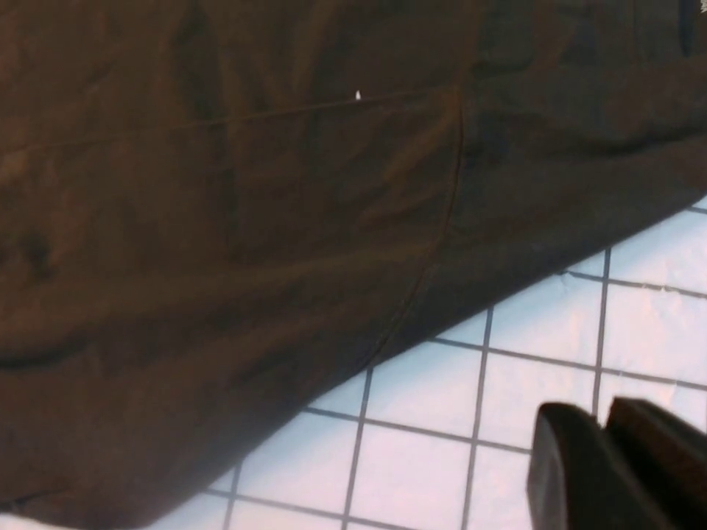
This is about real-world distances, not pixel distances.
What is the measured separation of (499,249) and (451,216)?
0.026 m

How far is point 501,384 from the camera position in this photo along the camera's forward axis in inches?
11.37

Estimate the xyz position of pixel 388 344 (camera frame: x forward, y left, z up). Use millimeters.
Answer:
(291, -15, -35)

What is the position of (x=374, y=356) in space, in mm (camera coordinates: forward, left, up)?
(291, -9, -40)

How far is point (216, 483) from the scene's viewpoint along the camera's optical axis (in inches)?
11.04

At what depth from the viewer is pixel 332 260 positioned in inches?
11.85

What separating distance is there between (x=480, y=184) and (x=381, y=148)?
5.0cm

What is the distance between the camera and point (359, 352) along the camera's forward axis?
0.952 feet

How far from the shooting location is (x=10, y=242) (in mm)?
312

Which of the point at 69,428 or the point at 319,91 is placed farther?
the point at 319,91

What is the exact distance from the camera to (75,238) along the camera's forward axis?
31.1 cm

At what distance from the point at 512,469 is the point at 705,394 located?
89mm

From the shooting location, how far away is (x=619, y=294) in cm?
29.9

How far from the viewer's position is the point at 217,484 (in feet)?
0.920

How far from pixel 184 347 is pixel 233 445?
0.048 metres

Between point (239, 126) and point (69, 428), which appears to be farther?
point (239, 126)

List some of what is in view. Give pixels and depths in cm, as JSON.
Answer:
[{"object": "tablecloth", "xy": [276, 235], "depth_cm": 30.6}, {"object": "shirt", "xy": [157, 221], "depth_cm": 31.1}]
